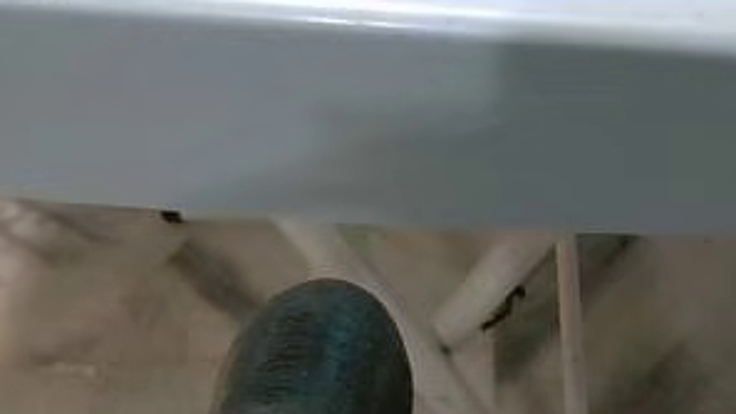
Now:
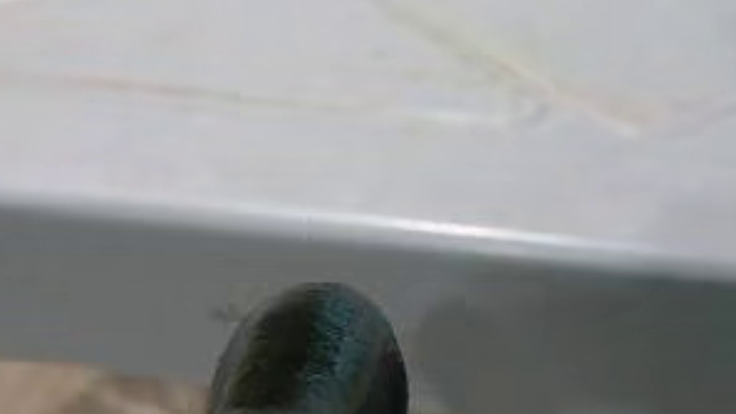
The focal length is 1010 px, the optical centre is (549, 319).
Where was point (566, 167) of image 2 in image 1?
out of view
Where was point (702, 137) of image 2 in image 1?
out of view
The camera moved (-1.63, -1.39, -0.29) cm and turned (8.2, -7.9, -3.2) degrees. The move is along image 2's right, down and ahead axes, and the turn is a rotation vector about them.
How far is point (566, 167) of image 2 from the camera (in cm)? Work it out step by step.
In image 1: out of view, so can't triangulate
Estimated depth ≈ 16.9 cm
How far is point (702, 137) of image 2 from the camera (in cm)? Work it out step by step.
In image 1: out of view, so can't triangulate
Estimated depth ≈ 17.7 cm
